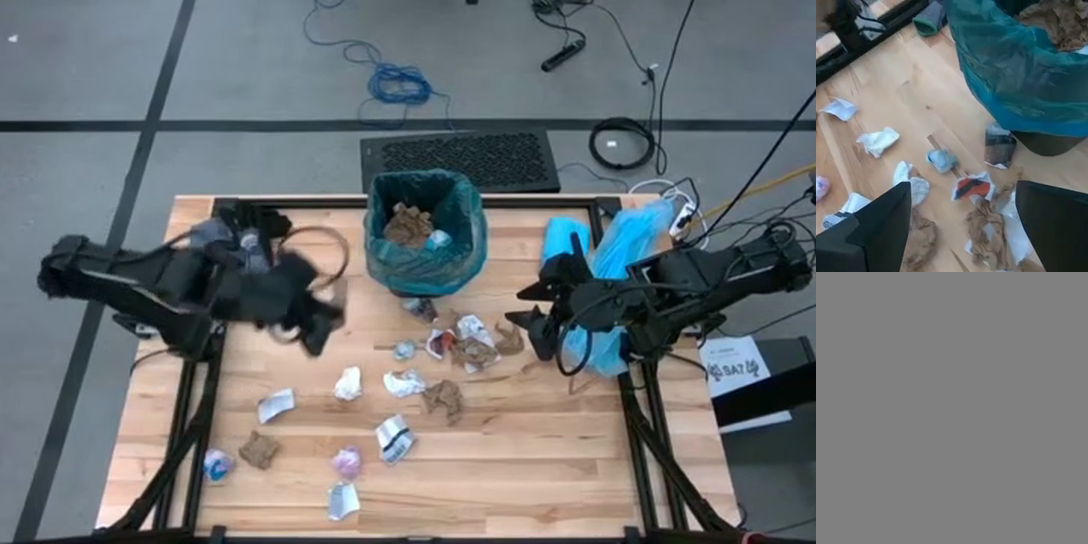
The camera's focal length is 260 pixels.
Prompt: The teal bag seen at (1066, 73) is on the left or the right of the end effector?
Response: right

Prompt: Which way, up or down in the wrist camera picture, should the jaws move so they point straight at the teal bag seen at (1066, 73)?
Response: up

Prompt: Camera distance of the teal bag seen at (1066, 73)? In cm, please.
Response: 20.1 centimeters

